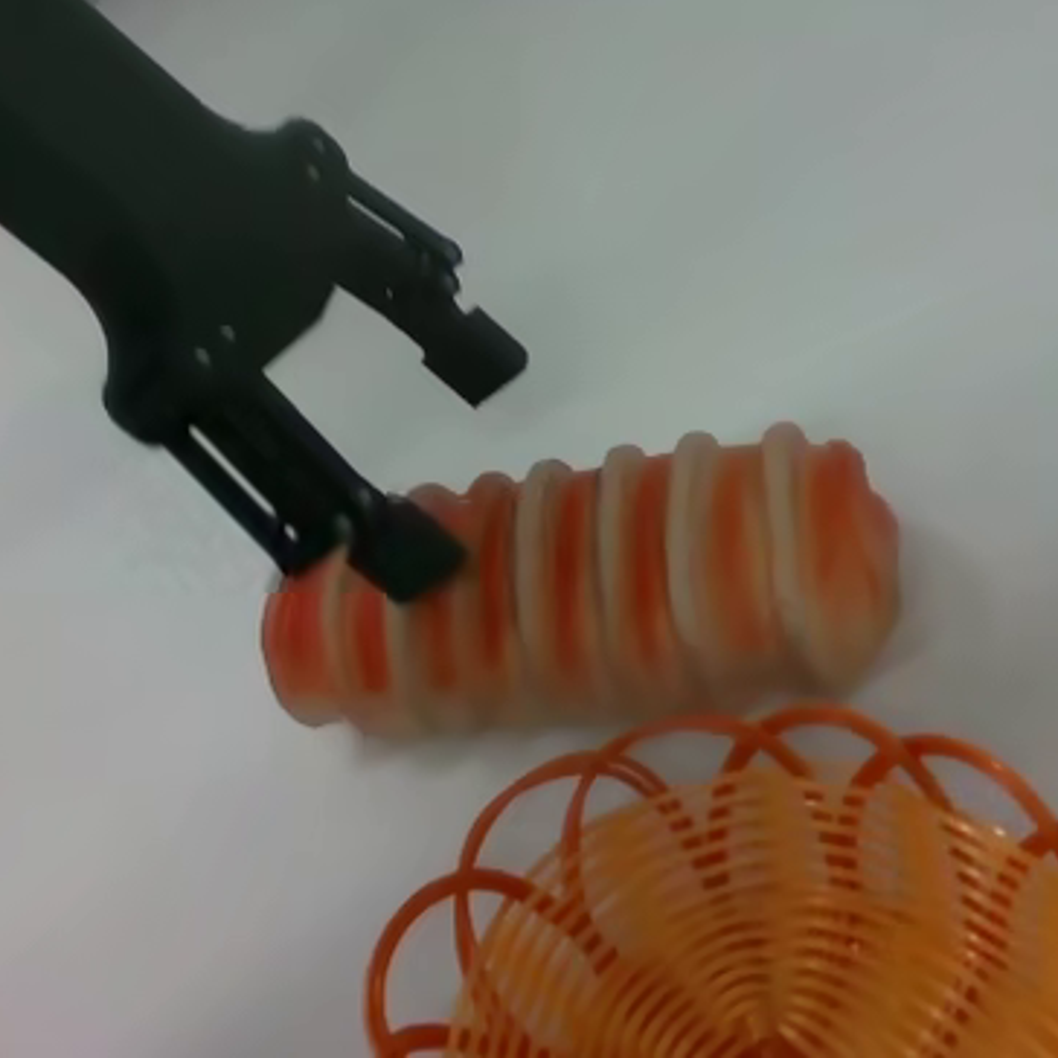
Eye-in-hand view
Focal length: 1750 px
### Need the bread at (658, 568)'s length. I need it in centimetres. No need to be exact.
around 14 cm

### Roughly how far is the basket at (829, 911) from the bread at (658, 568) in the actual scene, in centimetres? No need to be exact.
About 7 cm, straight-line.

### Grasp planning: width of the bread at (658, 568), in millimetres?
The bread at (658, 568): about 56 mm.

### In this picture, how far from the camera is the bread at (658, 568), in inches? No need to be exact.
Close to 14 in.

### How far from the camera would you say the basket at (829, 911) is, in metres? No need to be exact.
That's 0.31 m.

